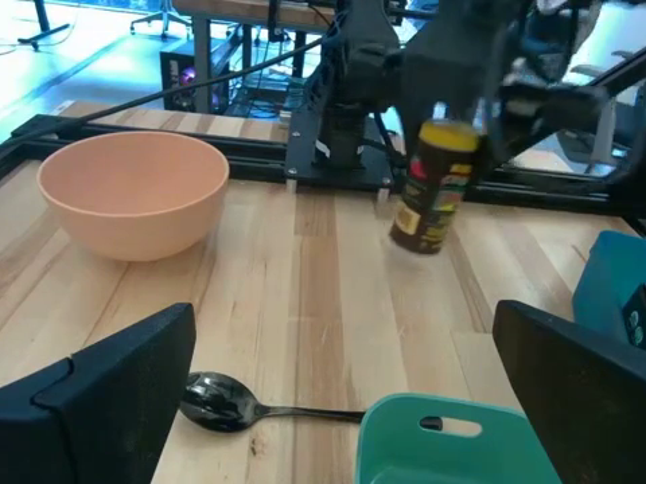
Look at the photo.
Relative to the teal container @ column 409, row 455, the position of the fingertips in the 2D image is higher.
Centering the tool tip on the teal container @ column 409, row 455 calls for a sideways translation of 1.7 in to the right.
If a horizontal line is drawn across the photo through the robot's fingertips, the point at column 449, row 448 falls below it.
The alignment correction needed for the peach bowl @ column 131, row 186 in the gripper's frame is 7.3 in to the left and 1.3 in down.
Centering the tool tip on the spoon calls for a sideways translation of 2.5 in to the left.
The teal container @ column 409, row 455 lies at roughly 9.5 in from the camera.
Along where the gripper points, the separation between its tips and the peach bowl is 12.4 in.
